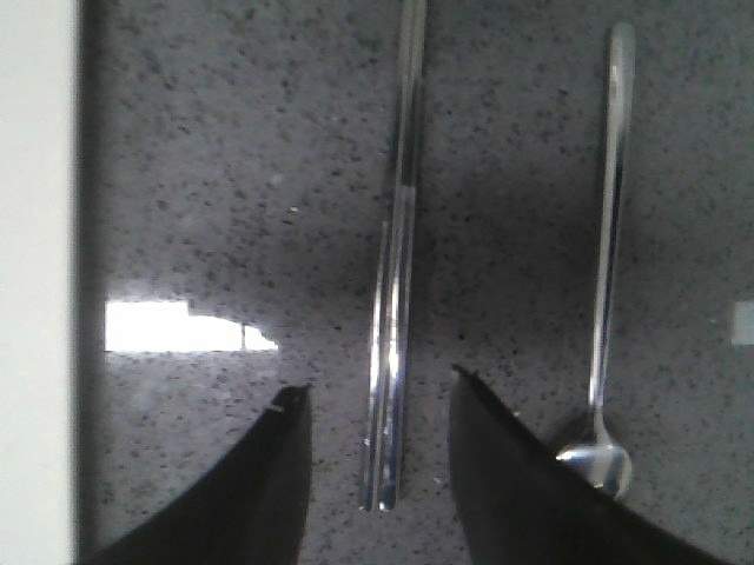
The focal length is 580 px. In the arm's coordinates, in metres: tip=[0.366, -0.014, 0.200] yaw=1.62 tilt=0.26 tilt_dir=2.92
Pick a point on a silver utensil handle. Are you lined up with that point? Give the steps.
Silver utensil handle: at (621, 35)
Where the gripper would land: (368, 335)
Error right in the picture: about 0.088 m
Error up in the picture: about 0.099 m
Picture right, in the arm's axes = (cos(yaw), sin(yaw)) = (cos(1.62), sin(1.62)) = (-0.049, 0.999)
Picture up, in the arm's axes = (-sin(yaw), cos(yaw)) = (-0.999, -0.049)
Move = error right * picture right + error up * picture up = 0.088 * (-0.049, 0.999) + 0.099 * (-0.999, -0.049) = (-0.103, 0.083) m
Goal = tip + move = (0.366, -0.014) + (-0.103, 0.083) = (0.263, 0.069) m
Distance to move = sqrt((-0.103)^2 + 0.083^2) = 0.132 m
Lined up (within 0.02 m)? 0.132 >= 0.02, so no
